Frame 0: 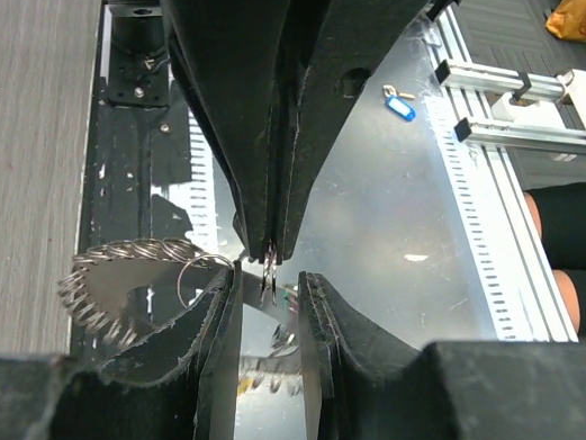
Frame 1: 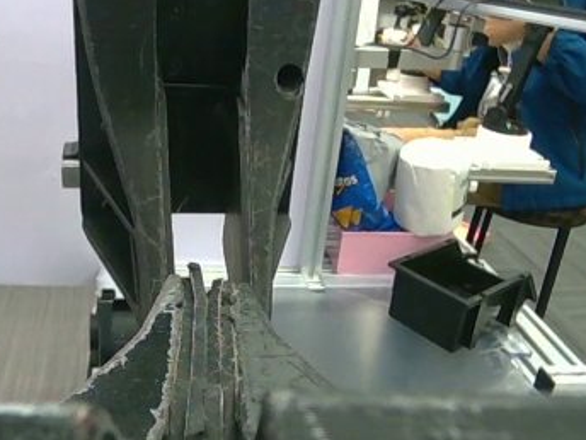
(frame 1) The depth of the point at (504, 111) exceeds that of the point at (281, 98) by 1248 mm.
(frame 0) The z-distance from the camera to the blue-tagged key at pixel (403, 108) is 647 mm.
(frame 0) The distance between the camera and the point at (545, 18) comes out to 2536 mm.
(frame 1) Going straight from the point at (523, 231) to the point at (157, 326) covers 3317 mm.
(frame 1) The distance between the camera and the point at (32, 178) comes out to 826 mm.
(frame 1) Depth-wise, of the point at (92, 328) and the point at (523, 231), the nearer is the point at (92, 328).
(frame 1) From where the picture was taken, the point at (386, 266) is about 985 mm away.
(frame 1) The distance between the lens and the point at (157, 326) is 110 mm.
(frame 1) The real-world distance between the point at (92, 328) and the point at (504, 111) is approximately 1099 mm.
